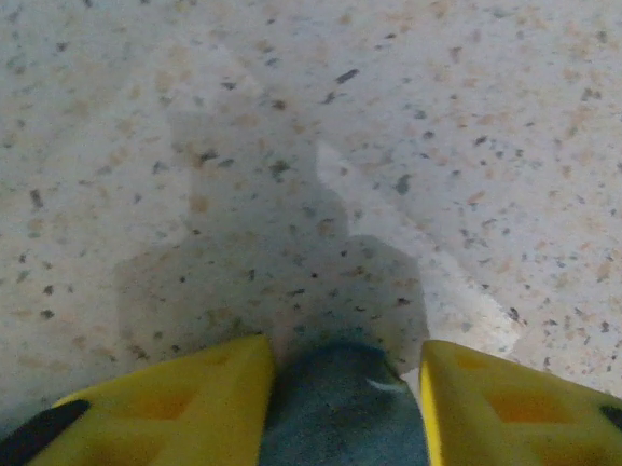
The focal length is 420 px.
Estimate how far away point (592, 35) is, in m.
0.098
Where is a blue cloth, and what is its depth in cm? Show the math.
Position in the image: (342, 409)
Opposite edges: (271, 404), (416, 404)
Size in the image = 416 − 271 = 145 px
True size ≈ 3.1 cm
Depth = focal length × true size / size in the image = 420 × 3.1 / 145 = 9.0 cm
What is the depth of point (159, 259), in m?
0.086
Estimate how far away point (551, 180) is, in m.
0.101
